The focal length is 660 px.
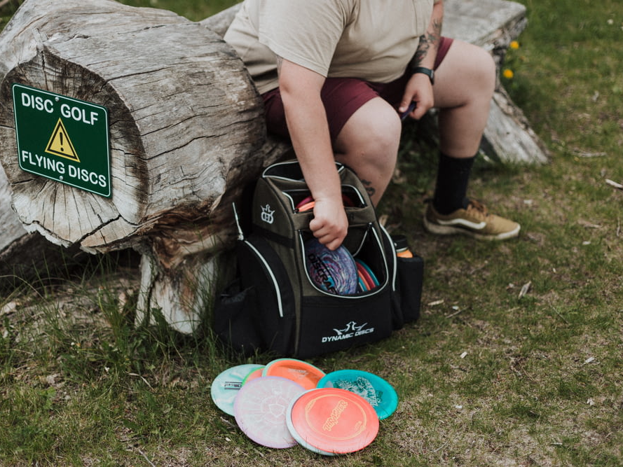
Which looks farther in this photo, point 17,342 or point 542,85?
point 542,85

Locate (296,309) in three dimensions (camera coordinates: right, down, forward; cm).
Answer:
(-5, 27, 232)

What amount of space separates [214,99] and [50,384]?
117 cm

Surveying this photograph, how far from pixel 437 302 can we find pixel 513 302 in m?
0.31

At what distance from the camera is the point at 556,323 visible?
2.64 meters

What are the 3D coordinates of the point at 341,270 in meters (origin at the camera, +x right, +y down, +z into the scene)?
(0.11, 0.14, 2.44)

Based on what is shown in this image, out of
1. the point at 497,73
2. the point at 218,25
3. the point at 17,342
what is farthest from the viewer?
the point at 497,73

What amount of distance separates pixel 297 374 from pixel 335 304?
0.28m

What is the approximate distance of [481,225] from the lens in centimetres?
322

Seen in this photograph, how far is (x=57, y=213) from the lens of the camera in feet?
7.62

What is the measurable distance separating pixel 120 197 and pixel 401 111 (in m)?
1.22

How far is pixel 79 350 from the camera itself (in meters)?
2.41

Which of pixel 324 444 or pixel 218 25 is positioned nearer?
pixel 324 444

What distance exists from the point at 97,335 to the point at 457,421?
1380 mm

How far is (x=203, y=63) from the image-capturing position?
235 cm

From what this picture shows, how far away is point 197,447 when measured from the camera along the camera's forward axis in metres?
2.12

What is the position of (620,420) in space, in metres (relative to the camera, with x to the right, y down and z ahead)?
(1.00, 0.60, 2.15)

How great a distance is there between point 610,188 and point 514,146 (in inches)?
22.9

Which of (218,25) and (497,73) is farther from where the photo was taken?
(497,73)

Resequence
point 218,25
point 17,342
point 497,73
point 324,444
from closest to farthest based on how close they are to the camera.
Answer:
point 324,444
point 17,342
point 218,25
point 497,73

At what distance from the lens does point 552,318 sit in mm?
2678

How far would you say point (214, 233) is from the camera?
252cm

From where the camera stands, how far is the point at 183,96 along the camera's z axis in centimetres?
221
